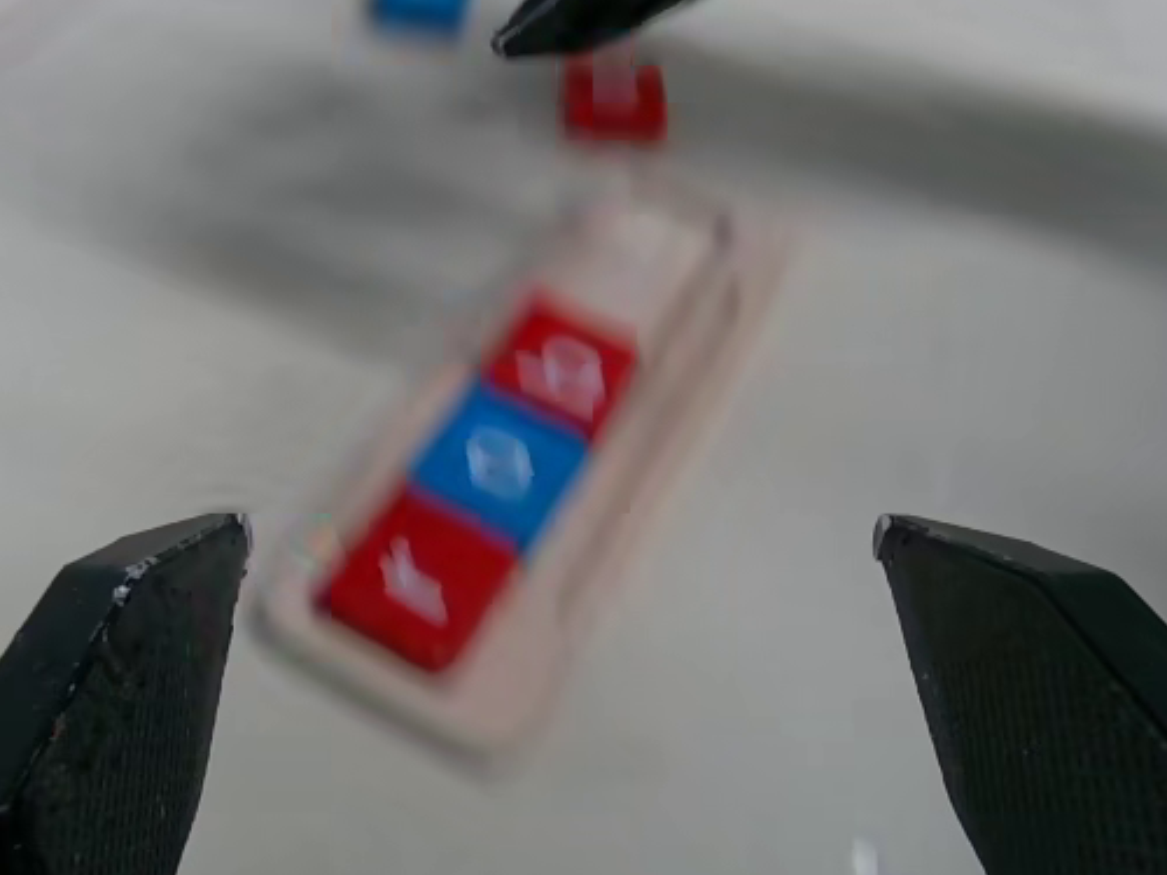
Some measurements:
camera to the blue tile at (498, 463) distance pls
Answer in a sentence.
The blue tile at (498, 463) sits about 203mm away.
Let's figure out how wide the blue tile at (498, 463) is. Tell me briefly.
Somewhere near 33mm.
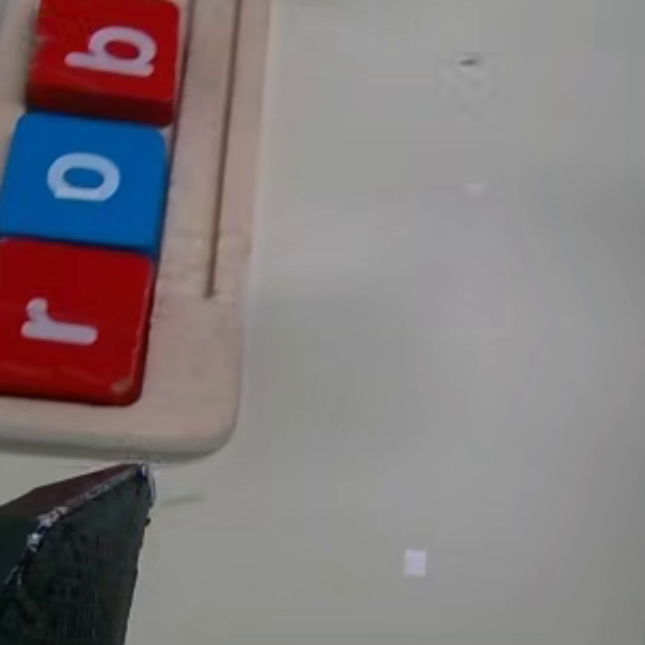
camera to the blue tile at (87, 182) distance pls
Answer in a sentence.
The blue tile at (87, 182) sits about 174mm away.
